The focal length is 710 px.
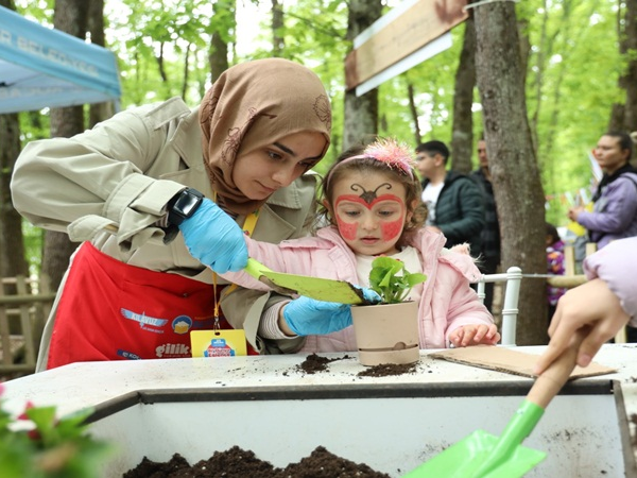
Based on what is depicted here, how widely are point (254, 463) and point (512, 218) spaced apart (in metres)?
2.68

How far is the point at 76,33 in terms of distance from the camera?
6.63 meters

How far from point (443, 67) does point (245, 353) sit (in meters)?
10.8

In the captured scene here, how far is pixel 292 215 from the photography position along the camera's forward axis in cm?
240

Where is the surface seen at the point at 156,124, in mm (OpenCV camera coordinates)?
(-497, -351, 2206)

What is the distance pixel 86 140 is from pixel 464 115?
24.2 feet

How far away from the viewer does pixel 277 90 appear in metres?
2.02

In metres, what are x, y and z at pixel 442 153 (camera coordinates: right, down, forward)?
(0.92, -0.64, 5.23)

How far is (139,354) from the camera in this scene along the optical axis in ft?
7.08

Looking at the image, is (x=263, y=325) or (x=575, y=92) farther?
(x=575, y=92)

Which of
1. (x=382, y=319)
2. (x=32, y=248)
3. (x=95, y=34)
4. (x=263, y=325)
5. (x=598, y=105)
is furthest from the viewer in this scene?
(x=32, y=248)

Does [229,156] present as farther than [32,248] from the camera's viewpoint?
No

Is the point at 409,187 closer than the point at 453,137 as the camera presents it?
Yes

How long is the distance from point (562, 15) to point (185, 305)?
13263mm

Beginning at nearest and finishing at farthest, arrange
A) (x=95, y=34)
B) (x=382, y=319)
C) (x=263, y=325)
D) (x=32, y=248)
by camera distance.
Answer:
(x=382, y=319)
(x=263, y=325)
(x=95, y=34)
(x=32, y=248)

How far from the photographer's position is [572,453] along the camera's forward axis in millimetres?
1272

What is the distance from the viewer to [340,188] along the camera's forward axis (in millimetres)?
2290

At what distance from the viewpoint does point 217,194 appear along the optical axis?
7.33ft

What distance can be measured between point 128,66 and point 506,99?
33.4 feet

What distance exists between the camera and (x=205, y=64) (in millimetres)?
16451

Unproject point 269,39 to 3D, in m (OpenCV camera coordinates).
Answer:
(-0.89, -3.60, 12.84)

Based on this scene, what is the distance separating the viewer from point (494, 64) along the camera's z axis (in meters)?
3.58

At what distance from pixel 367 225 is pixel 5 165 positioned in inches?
310
